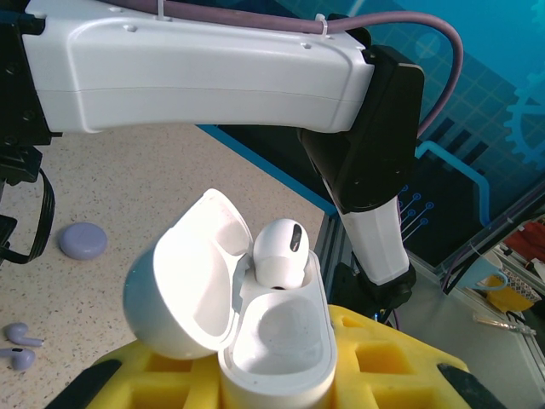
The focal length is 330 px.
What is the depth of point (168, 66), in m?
0.168
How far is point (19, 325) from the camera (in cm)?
30.1
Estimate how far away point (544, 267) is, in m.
1.154
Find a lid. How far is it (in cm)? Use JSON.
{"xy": [183, 281], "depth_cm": 6.1}
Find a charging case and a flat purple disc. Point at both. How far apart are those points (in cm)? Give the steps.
Charging case: at (273, 357), depth ~ 6.2 cm
Flat purple disc: at (83, 240), depth ~ 38.2 cm
Difference in the image plane ~ 22.1 cm
Depth difference = 38.2 - 6.2 = 32.0 cm
Distance = sqrt(difference in the image plane**2 + depth difference**2) = sqrt(22.1**2 + 32.0**2) = 38.9 cm
